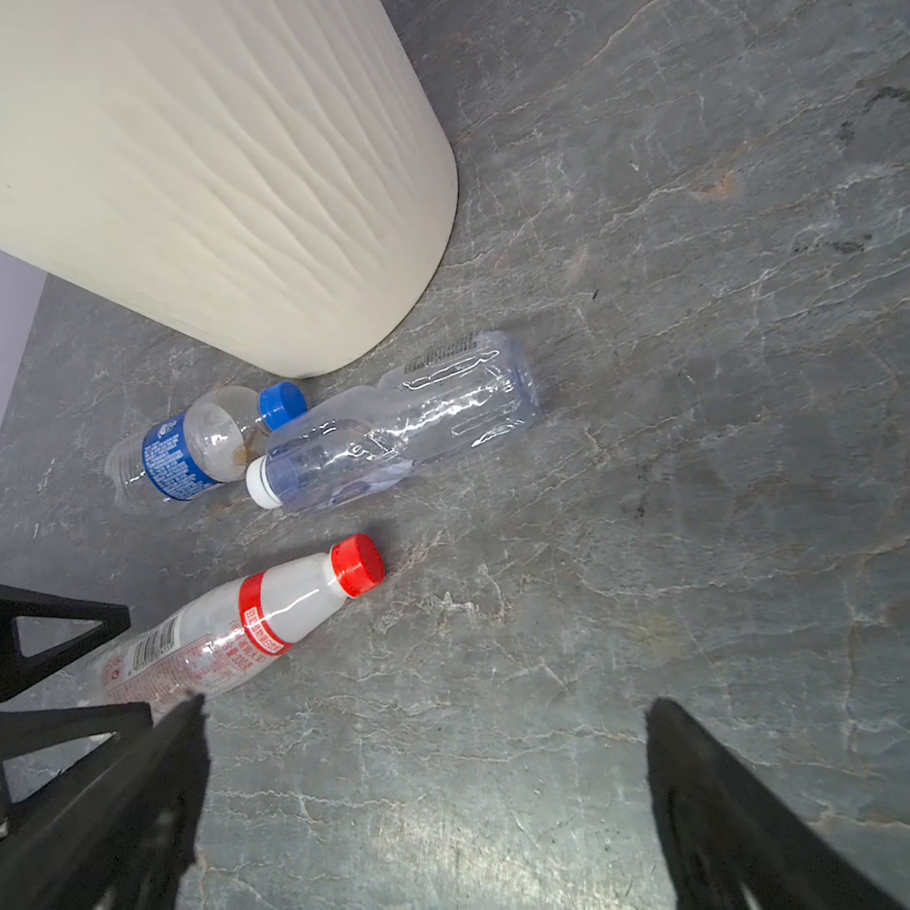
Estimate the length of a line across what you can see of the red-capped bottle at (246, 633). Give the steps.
Real size ≈ 5.2 cm
Opposite edges: (219, 586), (267, 668)
Size in pixels = √((267 - 219)² + (668 - 586)²) = 95 px
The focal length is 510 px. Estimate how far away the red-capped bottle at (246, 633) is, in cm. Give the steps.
Distance from the camera = focal length · real size / size in pixels = 510 · 5.2 / 95 = 27.9 cm
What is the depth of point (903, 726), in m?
0.180
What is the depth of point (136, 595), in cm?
41.6
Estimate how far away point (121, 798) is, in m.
0.070
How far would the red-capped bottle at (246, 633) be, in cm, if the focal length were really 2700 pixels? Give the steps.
Distance from the camera = focal length · real size / size in pixels = 2700 · 5.2 / 95 = 147.8 cm
